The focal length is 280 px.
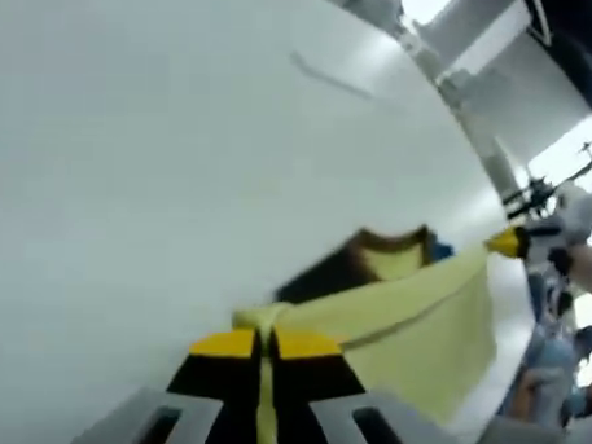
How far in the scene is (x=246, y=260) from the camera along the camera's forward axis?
0.174m

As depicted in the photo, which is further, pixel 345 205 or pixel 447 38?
pixel 447 38

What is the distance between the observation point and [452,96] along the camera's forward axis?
9.954 ft

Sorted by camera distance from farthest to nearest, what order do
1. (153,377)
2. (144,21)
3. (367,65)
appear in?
1. (367,65)
2. (144,21)
3. (153,377)

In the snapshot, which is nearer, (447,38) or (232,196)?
(232,196)

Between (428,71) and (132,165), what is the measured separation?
414.7 centimetres

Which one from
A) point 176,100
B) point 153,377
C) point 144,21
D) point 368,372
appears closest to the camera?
point 153,377

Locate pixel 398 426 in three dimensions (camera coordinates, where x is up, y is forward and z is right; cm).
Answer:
(-5.1, 5.2, 2.7)

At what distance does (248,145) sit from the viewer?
0.712 ft

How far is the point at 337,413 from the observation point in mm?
58

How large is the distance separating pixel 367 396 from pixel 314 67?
39.4cm

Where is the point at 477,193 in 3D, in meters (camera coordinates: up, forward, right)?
(0.062, 0.549, 0.432)

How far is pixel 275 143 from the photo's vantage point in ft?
0.775

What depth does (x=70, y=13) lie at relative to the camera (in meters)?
0.163

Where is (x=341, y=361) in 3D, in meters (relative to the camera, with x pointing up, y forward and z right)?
(-0.048, 0.085, 0.017)

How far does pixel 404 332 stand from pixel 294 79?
0.298m

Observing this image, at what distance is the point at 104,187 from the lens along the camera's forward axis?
0.138 m

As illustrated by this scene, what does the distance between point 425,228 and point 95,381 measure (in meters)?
0.331

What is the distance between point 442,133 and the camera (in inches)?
22.69

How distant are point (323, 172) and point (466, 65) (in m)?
4.611

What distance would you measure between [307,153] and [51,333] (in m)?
0.245

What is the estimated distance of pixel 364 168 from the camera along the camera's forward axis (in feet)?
0.977

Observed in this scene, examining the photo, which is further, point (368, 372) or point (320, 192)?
point (320, 192)
